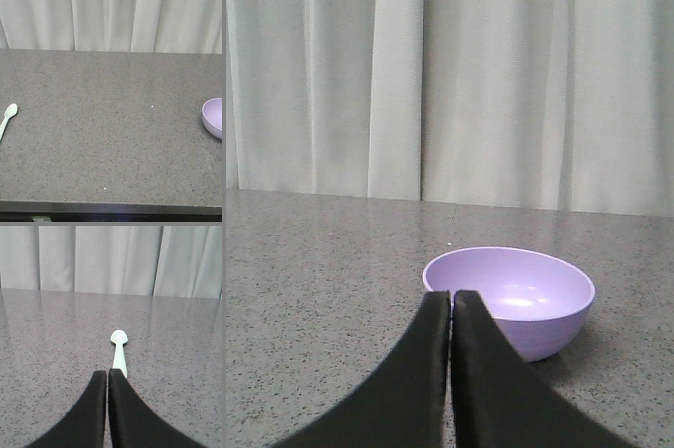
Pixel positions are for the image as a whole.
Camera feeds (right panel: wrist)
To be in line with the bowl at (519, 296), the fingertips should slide 61 mm right.
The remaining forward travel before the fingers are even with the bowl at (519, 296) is 257 mm.
